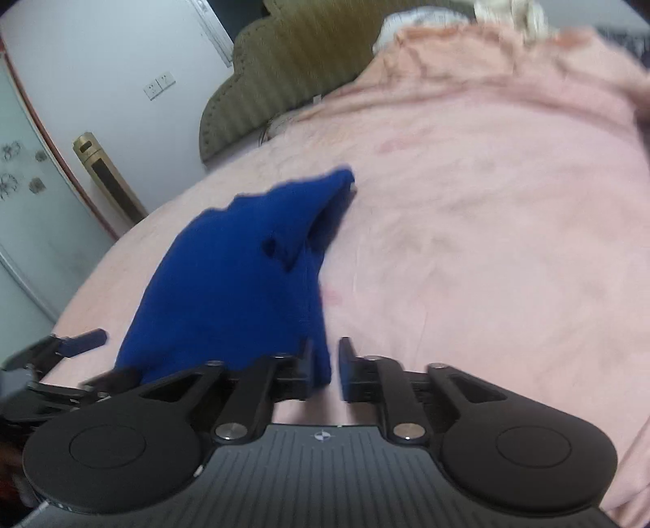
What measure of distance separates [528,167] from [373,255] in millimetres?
156

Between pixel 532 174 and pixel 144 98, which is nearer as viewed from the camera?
pixel 532 174

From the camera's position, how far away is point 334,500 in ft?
0.128

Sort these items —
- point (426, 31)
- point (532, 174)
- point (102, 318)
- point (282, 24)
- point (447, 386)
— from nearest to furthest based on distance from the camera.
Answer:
point (447, 386), point (532, 174), point (102, 318), point (426, 31), point (282, 24)

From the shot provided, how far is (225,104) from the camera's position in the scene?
4.478 ft

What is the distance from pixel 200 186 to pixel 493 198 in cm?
77.1

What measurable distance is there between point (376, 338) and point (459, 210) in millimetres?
116

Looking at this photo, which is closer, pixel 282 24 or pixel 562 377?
pixel 562 377

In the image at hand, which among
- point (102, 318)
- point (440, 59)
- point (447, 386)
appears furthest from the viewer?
point (440, 59)

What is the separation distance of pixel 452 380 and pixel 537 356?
66 millimetres

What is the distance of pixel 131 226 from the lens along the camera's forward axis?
4.427 ft

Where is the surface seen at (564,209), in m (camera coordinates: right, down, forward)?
(0.164, -0.044, 0.154)

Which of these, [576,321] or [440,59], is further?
[440,59]

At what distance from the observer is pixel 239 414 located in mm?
62

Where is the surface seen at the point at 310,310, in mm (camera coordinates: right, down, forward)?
(-7, 22, 178)

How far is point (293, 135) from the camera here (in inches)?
26.74

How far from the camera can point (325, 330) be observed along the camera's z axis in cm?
18.3

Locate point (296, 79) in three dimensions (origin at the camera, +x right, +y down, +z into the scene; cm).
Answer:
(-14.5, -104.1, 137.8)

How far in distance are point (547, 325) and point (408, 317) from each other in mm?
77

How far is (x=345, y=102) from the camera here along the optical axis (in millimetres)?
599

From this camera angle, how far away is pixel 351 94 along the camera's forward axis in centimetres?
63.2

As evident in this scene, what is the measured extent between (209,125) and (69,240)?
3.219ft

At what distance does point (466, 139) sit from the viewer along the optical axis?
0.278m
